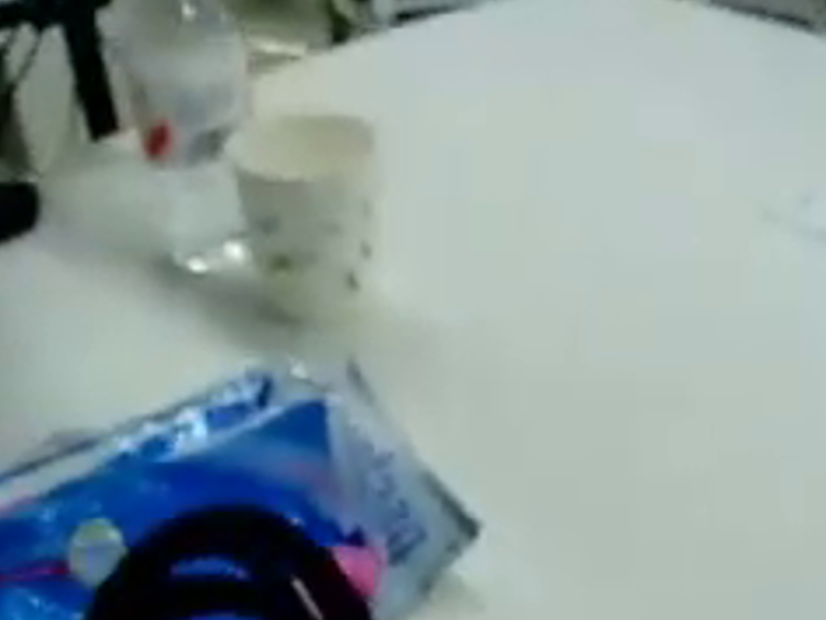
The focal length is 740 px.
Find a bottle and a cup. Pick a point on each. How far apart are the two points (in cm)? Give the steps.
Bottle: at (190, 57), depth ≈ 31.0 cm
Cup: at (323, 267), depth ≈ 31.7 cm
Offset in the image plane ≈ 11.6 cm
Depth offset = 31.7 - 31.0 = 0.7 cm
Distance = √(offset in the image plane² + depth offset²) = √(11.6² + 0.7²) = 11.6 cm
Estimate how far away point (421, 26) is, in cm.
74.8
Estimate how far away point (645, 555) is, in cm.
23.0
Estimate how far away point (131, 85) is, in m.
0.32
